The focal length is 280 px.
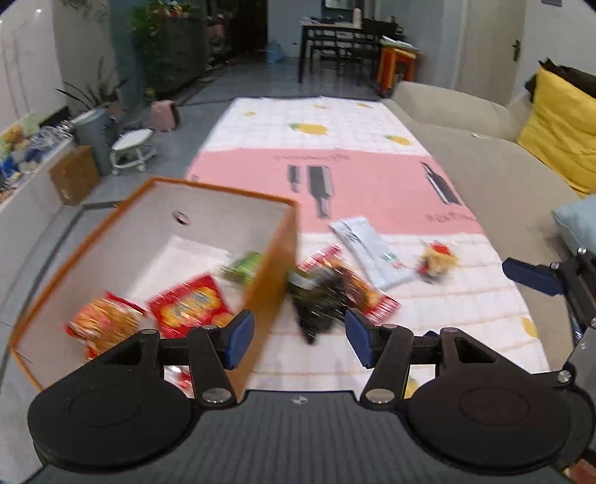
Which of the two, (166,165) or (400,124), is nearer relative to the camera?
(400,124)

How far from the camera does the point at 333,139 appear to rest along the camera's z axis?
650mm

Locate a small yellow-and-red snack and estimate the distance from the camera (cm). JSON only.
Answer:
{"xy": [438, 261], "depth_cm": 33.7}

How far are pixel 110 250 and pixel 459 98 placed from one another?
1.24 meters

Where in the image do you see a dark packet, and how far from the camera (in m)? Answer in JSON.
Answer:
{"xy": [317, 298], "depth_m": 0.302}

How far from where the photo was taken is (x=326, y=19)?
8.742ft

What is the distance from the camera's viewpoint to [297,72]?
3153 mm

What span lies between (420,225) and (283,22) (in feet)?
15.63

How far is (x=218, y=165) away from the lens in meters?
0.56

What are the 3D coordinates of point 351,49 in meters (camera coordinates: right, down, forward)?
(0.656, -2.533, 2.789)

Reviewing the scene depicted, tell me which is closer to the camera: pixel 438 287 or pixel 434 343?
pixel 434 343

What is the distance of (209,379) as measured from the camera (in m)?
0.07

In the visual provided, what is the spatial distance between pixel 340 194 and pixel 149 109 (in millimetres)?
2573

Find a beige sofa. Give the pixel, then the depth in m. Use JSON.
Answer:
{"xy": [503, 179], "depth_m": 0.561}

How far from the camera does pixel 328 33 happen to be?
9.249 feet

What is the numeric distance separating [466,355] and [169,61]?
309.3 centimetres

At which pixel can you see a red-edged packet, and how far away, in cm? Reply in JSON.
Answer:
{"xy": [376, 298], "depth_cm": 32.8}

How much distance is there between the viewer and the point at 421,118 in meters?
0.85

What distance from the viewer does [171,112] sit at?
1605 millimetres

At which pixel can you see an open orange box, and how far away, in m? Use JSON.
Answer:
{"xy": [278, 257], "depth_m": 0.257}

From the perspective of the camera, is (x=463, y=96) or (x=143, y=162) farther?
(x=143, y=162)

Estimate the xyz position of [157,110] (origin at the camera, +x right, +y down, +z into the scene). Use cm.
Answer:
(-99.5, -98.2, 158.0)

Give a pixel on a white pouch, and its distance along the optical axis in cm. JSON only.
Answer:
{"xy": [373, 253], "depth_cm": 37.1}
